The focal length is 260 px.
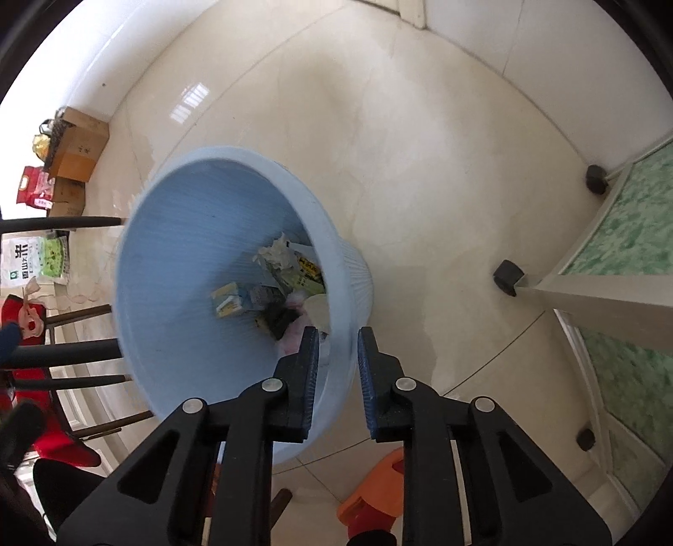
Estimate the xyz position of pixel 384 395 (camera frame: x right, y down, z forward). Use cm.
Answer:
(1.6, 4.1, 7.8)

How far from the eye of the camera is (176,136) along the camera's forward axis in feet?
1.783

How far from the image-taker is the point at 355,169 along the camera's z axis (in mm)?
404

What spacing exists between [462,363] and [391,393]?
34.4 centimetres

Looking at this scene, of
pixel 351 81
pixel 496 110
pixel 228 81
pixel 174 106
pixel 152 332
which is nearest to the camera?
pixel 152 332

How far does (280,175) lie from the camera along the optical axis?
0.151 m

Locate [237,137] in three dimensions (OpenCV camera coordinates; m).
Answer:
(-0.209, -0.289, 0.478)

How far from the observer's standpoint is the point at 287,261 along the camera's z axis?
1.225 feet

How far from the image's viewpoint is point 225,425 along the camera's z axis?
6.5cm

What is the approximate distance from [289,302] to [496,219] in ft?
1.121

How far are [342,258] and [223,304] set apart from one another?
0.772 feet

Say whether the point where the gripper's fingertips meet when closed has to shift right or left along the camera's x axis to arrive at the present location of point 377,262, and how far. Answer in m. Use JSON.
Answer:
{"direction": "right", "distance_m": 0.064}

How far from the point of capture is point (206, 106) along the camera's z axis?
514mm

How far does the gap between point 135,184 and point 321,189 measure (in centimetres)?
64.1

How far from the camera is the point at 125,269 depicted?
0.202m

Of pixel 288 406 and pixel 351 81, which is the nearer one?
pixel 288 406

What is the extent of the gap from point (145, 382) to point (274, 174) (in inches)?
9.02

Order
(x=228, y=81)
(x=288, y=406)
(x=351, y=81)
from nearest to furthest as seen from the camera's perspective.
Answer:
1. (x=288, y=406)
2. (x=351, y=81)
3. (x=228, y=81)

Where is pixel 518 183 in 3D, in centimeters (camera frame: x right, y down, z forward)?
(29.7, -14.2, 32.4)

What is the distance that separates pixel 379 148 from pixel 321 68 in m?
0.249

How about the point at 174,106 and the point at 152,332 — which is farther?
the point at 174,106

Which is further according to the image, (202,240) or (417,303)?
(417,303)

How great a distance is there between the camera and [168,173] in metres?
0.174

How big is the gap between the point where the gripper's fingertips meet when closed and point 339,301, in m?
0.023

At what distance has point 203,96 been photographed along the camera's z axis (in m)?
0.520

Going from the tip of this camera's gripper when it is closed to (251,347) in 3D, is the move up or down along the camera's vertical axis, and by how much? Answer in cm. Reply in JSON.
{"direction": "down", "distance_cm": 7.2}

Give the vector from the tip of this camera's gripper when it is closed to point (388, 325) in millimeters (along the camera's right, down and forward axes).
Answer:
(81, 47, 258)
